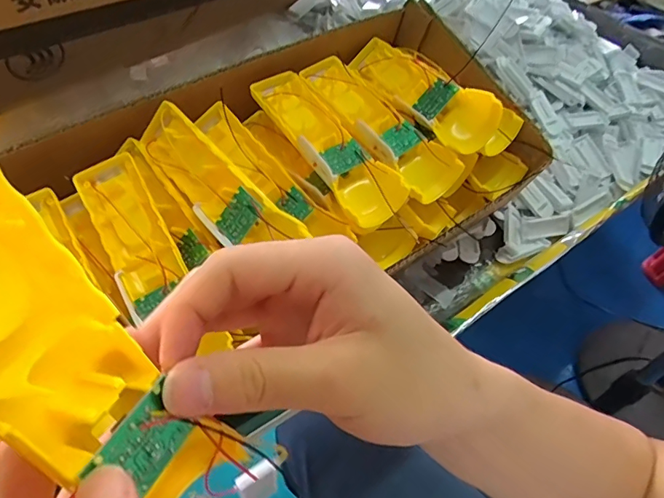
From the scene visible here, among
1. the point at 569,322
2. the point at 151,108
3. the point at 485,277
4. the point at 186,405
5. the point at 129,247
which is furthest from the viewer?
the point at 569,322

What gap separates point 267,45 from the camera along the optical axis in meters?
0.537

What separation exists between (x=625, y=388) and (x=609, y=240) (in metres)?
0.733

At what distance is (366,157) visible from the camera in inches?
14.06

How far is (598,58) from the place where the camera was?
1.983ft

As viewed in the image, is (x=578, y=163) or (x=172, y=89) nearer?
(x=172, y=89)

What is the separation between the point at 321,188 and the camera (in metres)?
0.369

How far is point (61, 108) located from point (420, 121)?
344 millimetres

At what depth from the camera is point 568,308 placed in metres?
1.386

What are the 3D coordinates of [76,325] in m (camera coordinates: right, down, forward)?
(-0.076, 0.023, 0.144)

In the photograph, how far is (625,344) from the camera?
4.510ft

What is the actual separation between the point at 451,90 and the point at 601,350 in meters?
1.310

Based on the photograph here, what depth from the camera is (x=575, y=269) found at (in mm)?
1401

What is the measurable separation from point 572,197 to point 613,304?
39.08 inches

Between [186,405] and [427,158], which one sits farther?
[427,158]

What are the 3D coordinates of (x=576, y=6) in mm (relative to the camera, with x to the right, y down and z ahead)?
(333, -330, 656)

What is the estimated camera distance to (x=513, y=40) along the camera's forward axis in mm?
535

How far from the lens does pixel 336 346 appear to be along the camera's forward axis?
0.536ft

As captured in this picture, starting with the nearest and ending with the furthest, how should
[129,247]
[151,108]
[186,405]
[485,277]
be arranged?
[186,405]
[129,247]
[151,108]
[485,277]

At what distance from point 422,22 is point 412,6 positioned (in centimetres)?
1.8

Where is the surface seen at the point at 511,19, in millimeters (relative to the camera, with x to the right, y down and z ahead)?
(195, -250, 523)

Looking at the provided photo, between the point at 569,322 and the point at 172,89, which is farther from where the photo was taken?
the point at 569,322

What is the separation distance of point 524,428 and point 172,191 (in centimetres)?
27.6
